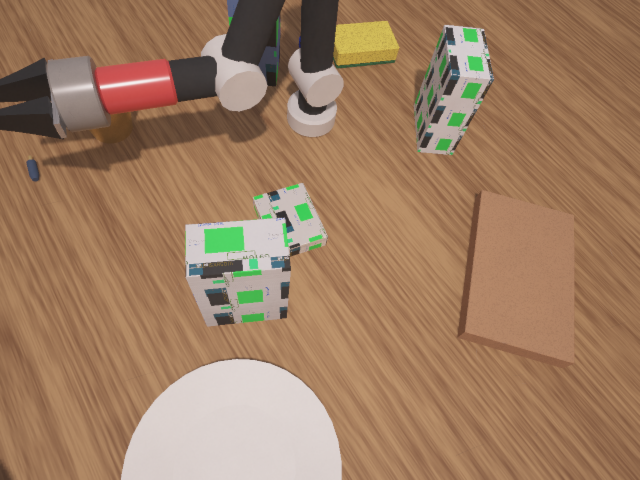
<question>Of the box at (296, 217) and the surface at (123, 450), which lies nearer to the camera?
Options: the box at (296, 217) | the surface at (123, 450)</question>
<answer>the surface at (123, 450)</answer>
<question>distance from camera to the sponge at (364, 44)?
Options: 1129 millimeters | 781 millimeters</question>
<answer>781 millimeters</answer>
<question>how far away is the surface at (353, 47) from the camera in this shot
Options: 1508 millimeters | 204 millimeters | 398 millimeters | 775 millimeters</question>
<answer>775 millimeters</answer>
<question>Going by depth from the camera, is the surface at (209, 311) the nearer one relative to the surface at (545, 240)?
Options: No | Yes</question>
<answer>Yes</answer>
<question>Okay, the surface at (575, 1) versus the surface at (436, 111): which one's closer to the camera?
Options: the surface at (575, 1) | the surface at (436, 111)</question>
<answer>the surface at (436, 111)</answer>
